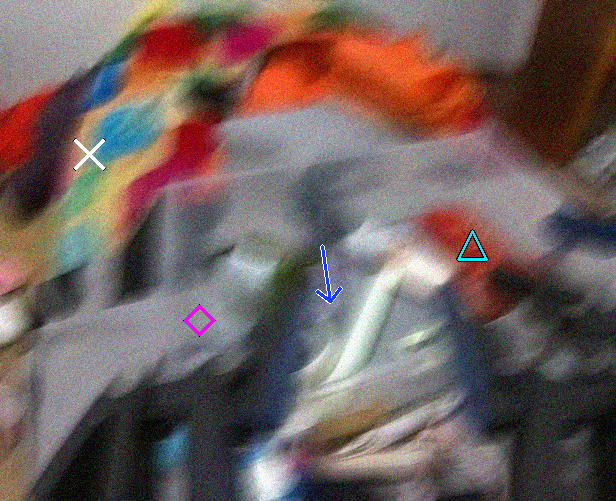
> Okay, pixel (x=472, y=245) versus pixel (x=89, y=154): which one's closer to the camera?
Pixel (x=472, y=245).
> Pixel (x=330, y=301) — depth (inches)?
About 9.2 in.
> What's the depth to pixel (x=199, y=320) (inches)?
About 9.0 in.
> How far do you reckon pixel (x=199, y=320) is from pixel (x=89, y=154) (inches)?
About 18.7 in.
